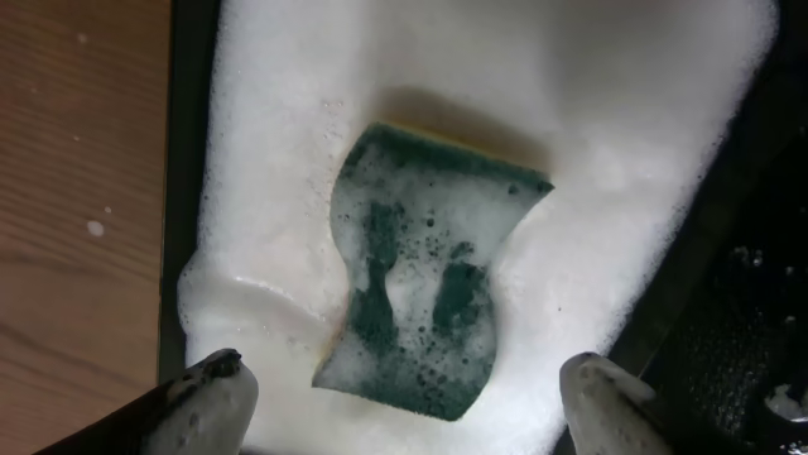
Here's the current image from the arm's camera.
Counting only the direction the gripper points, the foamy sponge is ahead of the jaw tips by 6.2 cm.
Judging by the wrist camera, the tool tip reaches alignment with the foamy sponge by moving up.
Seen from the wrist camera, the foamy sponge is offset from the fingertips by 0.9 cm to the right.
